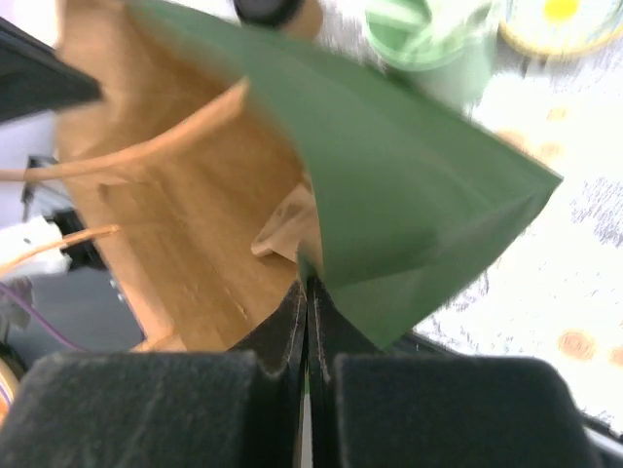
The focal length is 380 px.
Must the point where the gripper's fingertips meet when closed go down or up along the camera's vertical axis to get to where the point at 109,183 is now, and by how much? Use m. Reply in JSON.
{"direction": "up", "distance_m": 0.054}

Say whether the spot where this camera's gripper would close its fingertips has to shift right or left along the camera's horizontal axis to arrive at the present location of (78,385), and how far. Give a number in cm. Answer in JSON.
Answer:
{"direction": "left", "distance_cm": 1.9}

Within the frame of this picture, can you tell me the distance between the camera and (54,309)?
0.737m

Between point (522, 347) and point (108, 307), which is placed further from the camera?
point (108, 307)

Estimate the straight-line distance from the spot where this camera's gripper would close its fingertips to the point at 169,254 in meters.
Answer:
0.129

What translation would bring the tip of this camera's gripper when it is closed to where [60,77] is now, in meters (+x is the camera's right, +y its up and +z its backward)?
(-0.140, 0.110, -0.064)

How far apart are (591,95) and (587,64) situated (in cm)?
3.0

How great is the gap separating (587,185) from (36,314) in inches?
36.12

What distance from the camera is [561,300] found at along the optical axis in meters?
0.399

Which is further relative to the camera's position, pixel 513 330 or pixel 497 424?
pixel 513 330

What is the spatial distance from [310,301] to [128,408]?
0.086 m

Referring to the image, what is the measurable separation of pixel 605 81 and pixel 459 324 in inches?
11.32

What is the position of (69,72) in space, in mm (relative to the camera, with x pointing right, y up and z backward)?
(-138, 94, -215)

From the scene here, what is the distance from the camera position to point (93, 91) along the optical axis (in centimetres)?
22.5

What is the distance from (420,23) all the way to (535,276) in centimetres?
28.1

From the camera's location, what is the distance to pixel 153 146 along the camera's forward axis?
25.3 cm

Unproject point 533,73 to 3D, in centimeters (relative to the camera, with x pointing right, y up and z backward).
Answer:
(23.2, 17.2, -39.6)

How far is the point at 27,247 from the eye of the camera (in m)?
0.457

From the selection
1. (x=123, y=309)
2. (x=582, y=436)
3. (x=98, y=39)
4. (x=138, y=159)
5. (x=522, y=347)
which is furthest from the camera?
(x=123, y=309)

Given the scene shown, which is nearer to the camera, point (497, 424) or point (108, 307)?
point (497, 424)

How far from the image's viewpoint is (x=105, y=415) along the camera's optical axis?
0.101 ft

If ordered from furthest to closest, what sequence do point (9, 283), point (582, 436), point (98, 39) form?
point (9, 283), point (98, 39), point (582, 436)

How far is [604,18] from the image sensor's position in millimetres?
357

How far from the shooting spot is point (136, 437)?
3.0 centimetres

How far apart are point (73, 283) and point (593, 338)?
0.803m

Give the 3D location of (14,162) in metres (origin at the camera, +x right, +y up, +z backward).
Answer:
(-0.557, 0.142, -0.706)

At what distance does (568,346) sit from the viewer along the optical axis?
398mm
